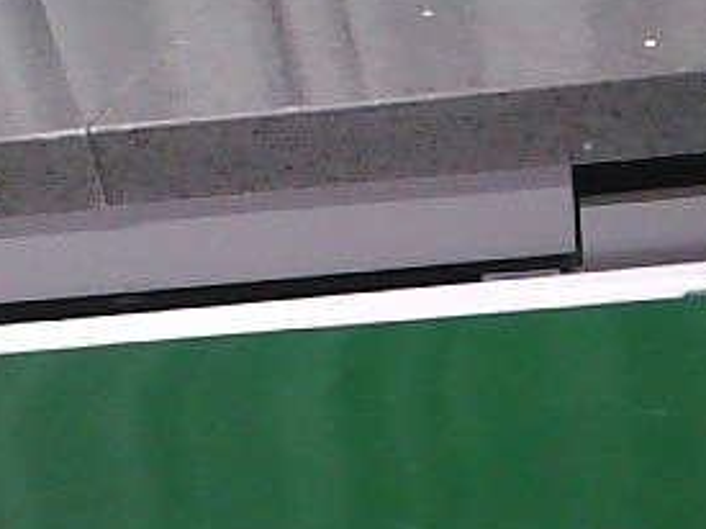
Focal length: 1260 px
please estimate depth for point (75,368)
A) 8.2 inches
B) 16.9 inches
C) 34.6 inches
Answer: B
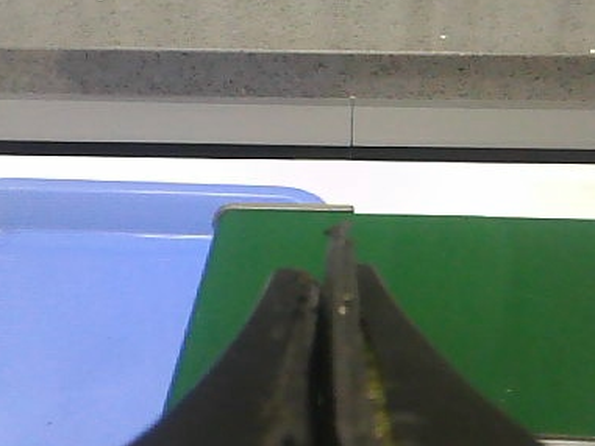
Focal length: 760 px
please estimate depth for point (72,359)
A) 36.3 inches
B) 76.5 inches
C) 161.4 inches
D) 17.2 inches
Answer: D
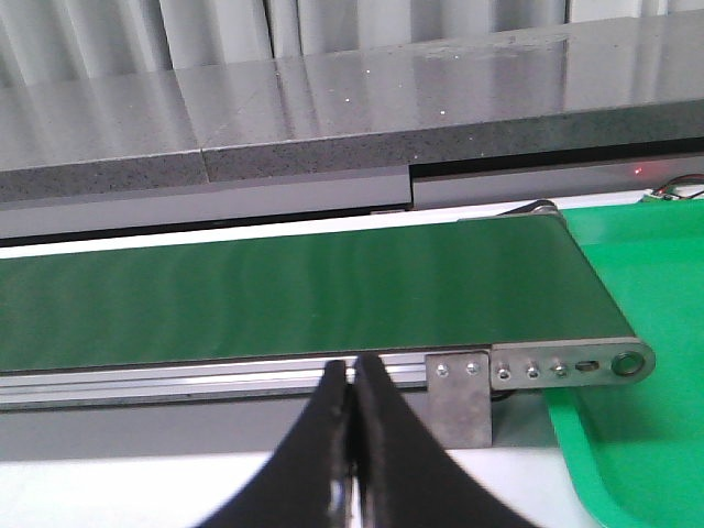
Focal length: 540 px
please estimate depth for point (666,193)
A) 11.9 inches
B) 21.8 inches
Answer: B
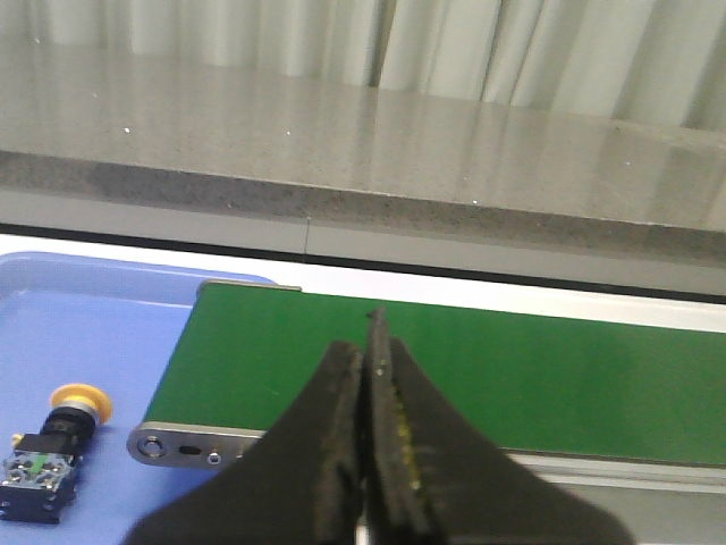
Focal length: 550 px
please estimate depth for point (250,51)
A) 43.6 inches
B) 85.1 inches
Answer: A
